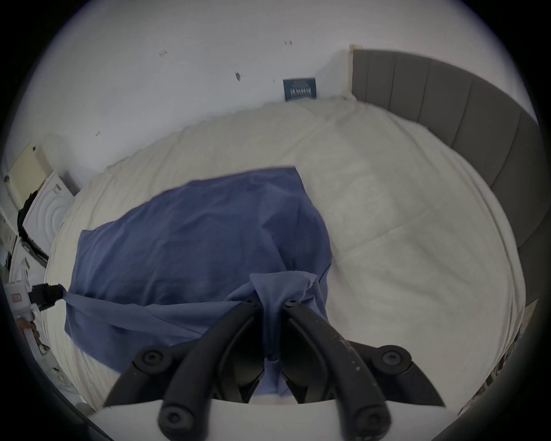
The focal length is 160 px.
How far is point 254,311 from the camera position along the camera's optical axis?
0.078 meters

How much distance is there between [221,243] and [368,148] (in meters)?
0.332

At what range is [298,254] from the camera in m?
0.167

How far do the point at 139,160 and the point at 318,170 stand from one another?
711mm

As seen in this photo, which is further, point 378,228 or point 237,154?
point 237,154

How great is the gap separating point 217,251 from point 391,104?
72.3cm

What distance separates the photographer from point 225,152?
13.88 inches

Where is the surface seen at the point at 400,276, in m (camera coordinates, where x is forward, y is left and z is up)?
(0.144, -0.144, -0.064)

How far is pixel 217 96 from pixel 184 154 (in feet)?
1.695

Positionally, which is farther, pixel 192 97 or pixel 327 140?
pixel 192 97

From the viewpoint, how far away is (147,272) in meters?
0.172

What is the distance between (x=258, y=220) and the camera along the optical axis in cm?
19.5

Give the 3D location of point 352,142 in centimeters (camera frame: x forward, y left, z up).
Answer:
(30.4, -16.7, 17.0)

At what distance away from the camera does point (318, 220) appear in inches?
7.34

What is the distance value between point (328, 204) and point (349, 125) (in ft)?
0.994

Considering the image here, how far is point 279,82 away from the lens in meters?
0.646

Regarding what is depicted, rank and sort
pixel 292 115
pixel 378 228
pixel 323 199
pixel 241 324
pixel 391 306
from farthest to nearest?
pixel 292 115 > pixel 323 199 > pixel 378 228 > pixel 391 306 > pixel 241 324

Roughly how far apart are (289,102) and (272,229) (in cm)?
73.2

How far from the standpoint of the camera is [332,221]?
0.200 m

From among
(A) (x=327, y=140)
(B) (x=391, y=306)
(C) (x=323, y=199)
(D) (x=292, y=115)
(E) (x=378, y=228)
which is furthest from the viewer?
(D) (x=292, y=115)

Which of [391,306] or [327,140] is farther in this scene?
[327,140]

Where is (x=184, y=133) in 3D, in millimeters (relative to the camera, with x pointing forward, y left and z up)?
(566, 393, 377)

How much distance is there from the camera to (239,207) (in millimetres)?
215
